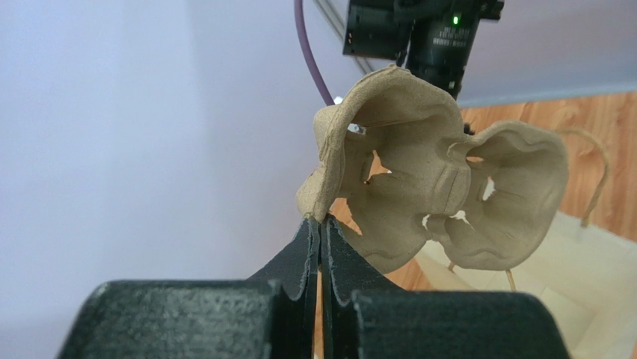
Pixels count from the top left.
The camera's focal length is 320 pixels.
the depth at the surface at (17, 49) (centimeters)? Reply in plain English.

Relative to the camera, the surface at (17, 49) sits at a depth of 50 centimetres.

Work out which of the surface at (330, 149) and the surface at (384, 228) is closer to the camera. Reply in plain English.

Checking the surface at (330, 149) against the surface at (384, 228), the one with less depth is the surface at (330, 149).

What's the spatial distance between the surface at (99, 148) and the surface at (384, 228) (centimeters)? Reply in plain English.

The segment joining the surface at (99, 148) and the surface at (384, 228) has a length of 60 centimetres.

Which sits in front relative to the camera, the surface at (456, 77) or the surface at (99, 148)? Reply in plain English.

Measured from the camera, the closer of the surface at (456, 77) and the surface at (99, 148) is the surface at (456, 77).

Depth to the surface at (475, 76), please. Report lengths in centimeters. Reply in plain English.

The range from the camera to the surface at (475, 76) is 84 centimetres.

Where along the depth axis is the surface at (188, 215), counting from the camera (centimeters)? Reply in plain English.

Measured from the camera, the surface at (188, 215) is 69 centimetres away.

